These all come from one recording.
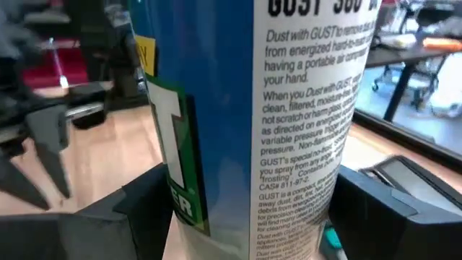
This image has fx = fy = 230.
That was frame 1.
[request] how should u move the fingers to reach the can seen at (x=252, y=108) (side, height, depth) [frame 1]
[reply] Go 1 cm left, 4 cm up and 5 cm back.
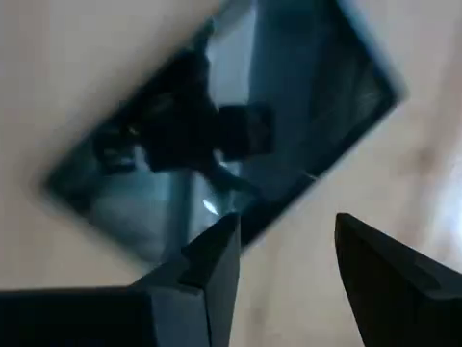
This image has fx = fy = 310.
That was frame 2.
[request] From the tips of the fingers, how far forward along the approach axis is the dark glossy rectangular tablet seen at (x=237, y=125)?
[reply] Close to 8 cm.
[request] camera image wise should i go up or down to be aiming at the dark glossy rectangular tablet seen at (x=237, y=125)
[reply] It has to go up to point at the dark glossy rectangular tablet seen at (x=237, y=125).
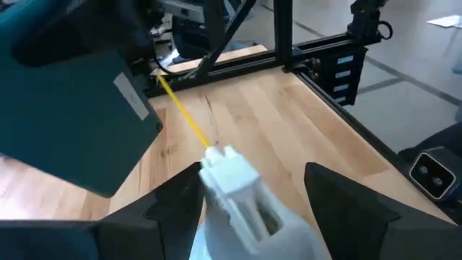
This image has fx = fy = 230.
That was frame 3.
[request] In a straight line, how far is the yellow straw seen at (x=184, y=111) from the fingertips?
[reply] approx 41 cm
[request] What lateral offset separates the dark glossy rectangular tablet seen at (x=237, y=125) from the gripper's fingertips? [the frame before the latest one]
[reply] I'd say 3 cm left.
